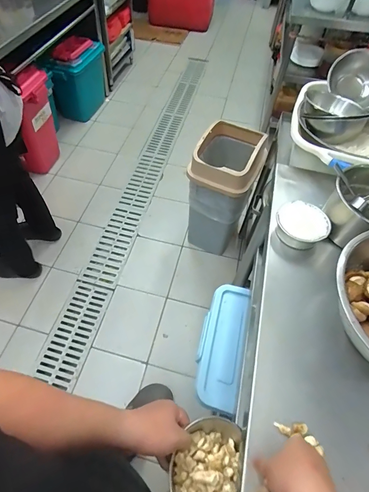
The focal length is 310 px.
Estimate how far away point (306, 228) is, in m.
0.69
